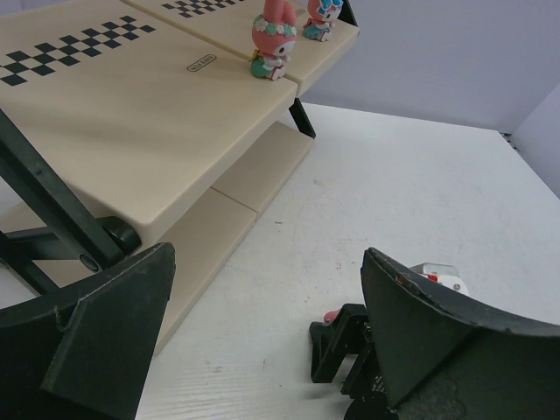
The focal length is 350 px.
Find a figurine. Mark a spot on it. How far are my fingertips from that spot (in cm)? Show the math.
Where the fingertips would meet: at (266, 253), depth ≈ 14.9 cm
Figurine: at (275, 25), depth ≈ 29.6 cm
Forward = object depth − fingertip depth = 29.6 − 14.9 = 14.7 cm
Right of the fingertips ≈ 0.2 cm
Down from the fingertips ≈ -18.0 cm
Straight-line distance = √(forward² + right² + down²) = √(14.7² + 0.2² + (-18.0)²) = 23.2 cm
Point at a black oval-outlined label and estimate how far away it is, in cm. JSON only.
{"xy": [211, 57], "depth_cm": 34.1}
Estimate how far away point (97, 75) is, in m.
0.280
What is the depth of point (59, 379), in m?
0.072
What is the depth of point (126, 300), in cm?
10.3
